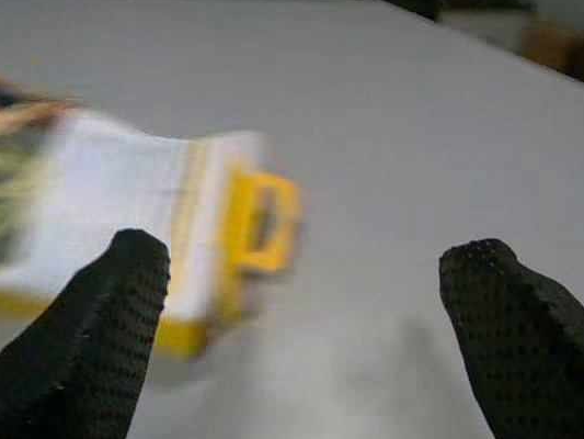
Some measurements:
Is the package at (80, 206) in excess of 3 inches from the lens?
Yes.
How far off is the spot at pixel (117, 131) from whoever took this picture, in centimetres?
19 centimetres.
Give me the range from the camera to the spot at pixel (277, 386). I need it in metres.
0.16 metres.
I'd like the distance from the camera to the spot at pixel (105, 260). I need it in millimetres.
82 millimetres.
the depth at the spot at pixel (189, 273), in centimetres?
16 centimetres.
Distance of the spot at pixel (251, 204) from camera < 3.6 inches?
No.
